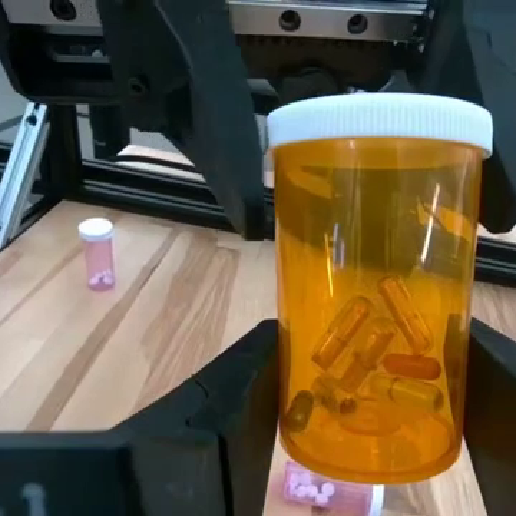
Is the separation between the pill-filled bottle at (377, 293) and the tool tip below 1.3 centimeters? No.
